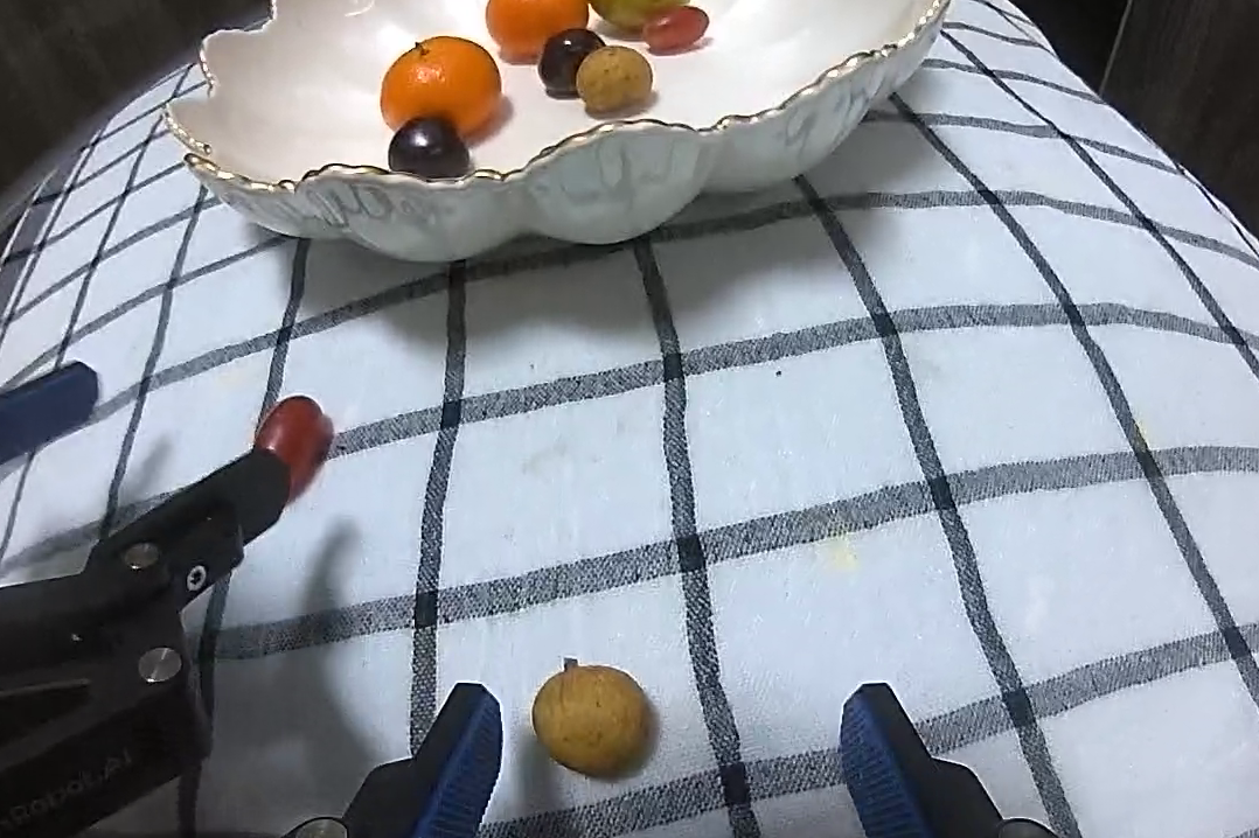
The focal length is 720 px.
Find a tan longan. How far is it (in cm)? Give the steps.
Position in the image: (593, 718)
Edges: (532, 704), (655, 735)
Apparent size = sqrt((655 - 532)**2 + (735 - 704)**2) = 127 px
Actual size ~ 2.4 cm
Distance from the camera = focal length * actual size / apparent size = 720 * 2.4 / 127 = 13.6 cm
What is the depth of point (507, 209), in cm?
15.6
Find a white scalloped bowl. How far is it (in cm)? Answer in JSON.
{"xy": [811, 120], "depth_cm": 15.5}
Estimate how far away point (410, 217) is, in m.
0.15
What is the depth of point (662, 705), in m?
0.14
